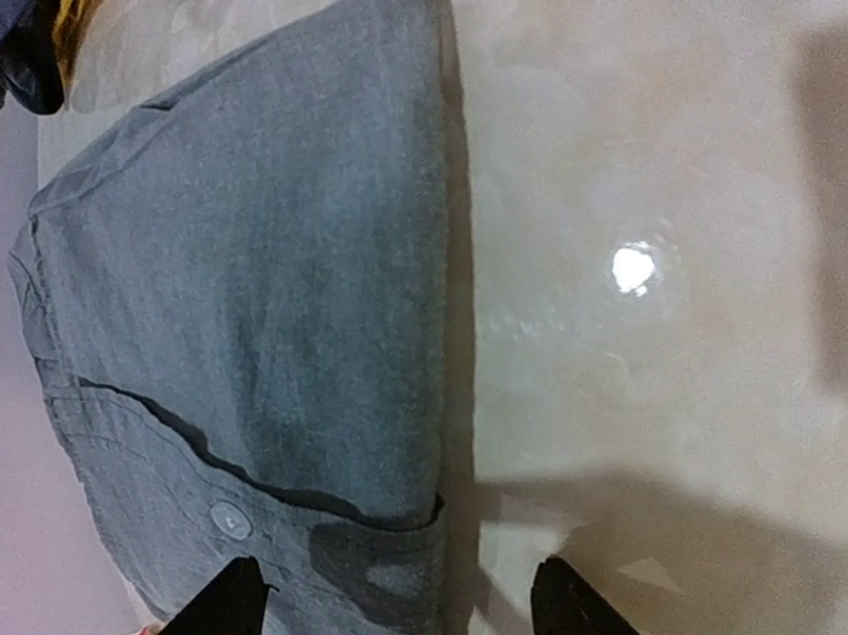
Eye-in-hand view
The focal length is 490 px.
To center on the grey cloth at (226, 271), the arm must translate left.
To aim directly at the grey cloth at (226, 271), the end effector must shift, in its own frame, up.
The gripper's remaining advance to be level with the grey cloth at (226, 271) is 6.0 cm.
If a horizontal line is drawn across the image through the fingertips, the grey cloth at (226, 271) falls above it.
